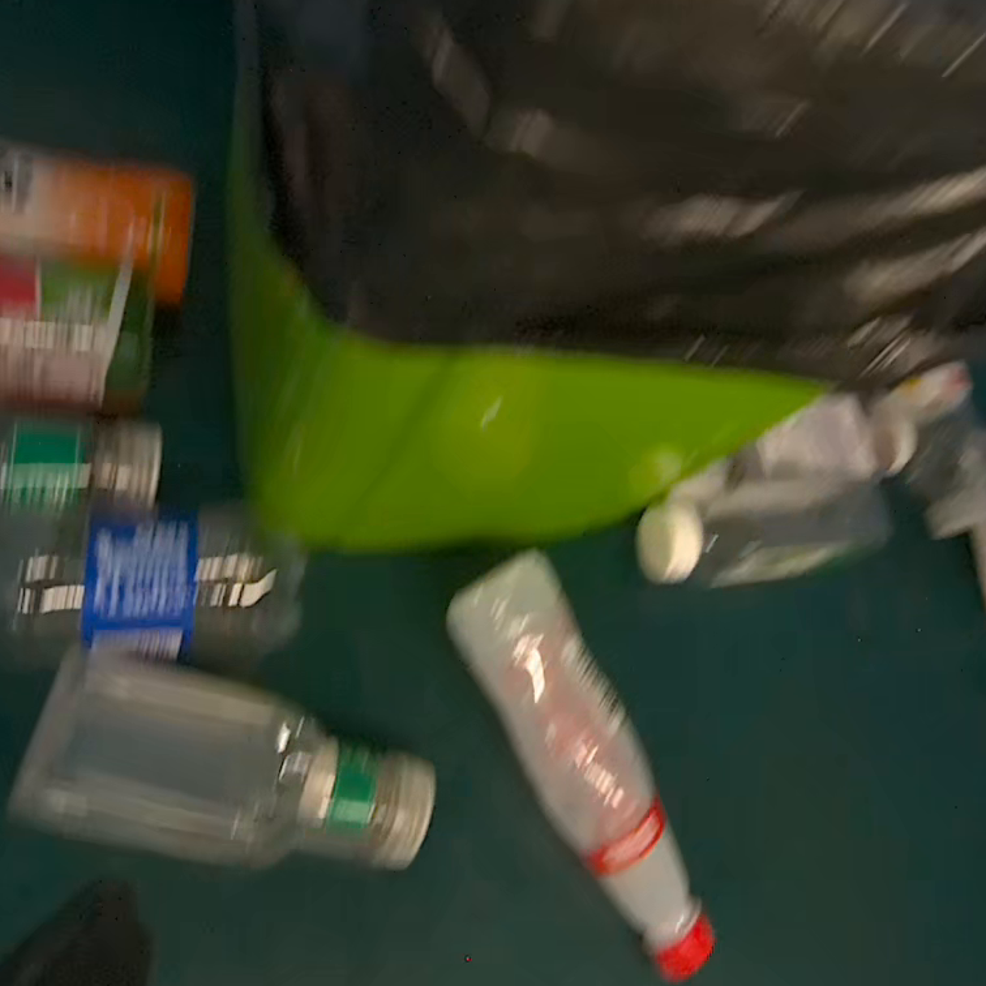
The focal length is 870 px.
Before I go further, how long is the white bottle at pixel (514,629)? Answer in a sentence.
The physical length of the white bottle at pixel (514,629) comes to roughly 8.1 inches.
How wide does the hand have to open to take the white bottle at pixel (514,629)? Answer in a sentence.
The width of the white bottle at pixel (514,629) is 2.1 inches.
Hey, which is nearer the camera, the white bottle at pixel (514,629) or the blue-capped bottle at pixel (175,584)? Answer in a sentence.
In this photo, of the white bottle at pixel (514,629) and the blue-capped bottle at pixel (175,584), the one closer to the camera is the blue-capped bottle.
what is distance between the white bottle at pixel (514,629) and the blue-capped bottle at pixel (175,584)
Answer in a sentence.
The estimated distance from the blue-capped bottle at pixel (175,584) to the white bottle at pixel (514,629) is 5.8 inches.
